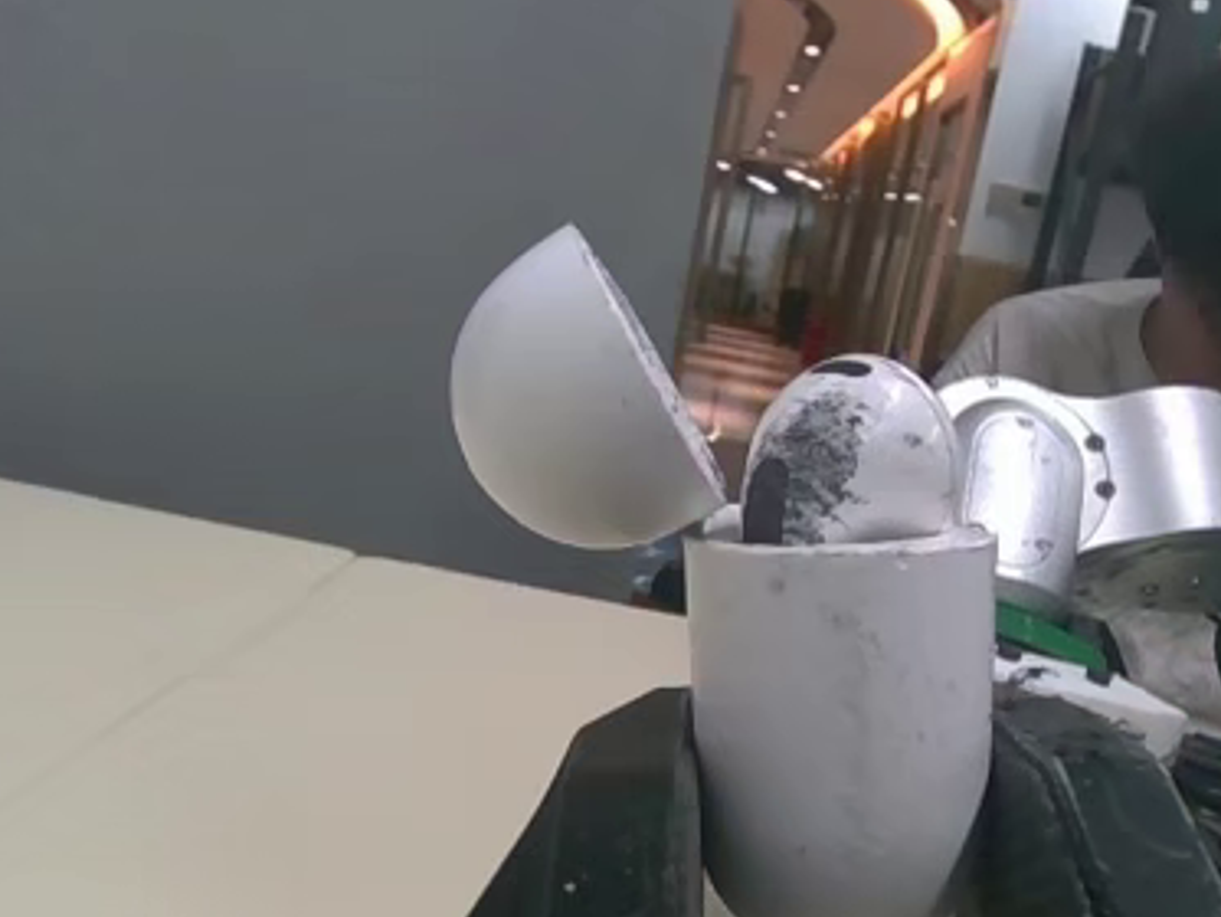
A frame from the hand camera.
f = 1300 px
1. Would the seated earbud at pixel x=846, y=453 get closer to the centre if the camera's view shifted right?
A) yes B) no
A) yes
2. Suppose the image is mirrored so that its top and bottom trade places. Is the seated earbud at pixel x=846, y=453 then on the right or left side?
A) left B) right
B) right
